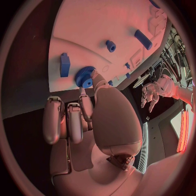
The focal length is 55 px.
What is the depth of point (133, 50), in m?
0.127
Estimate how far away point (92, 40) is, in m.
0.061
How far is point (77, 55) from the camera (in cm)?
8.1
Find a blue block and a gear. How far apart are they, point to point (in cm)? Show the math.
Blue block: at (65, 65), depth: about 6.0 cm
Gear: at (84, 77), depth: about 12.0 cm
Offset across the image: about 1.4 cm
Depth offset = 12.0 - 6.0 = 6.0 cm
Distance = sqrt(offset across the image^2 + depth offset^2) = sqrt(1.4^2 + 6.0^2) = 6.2 cm
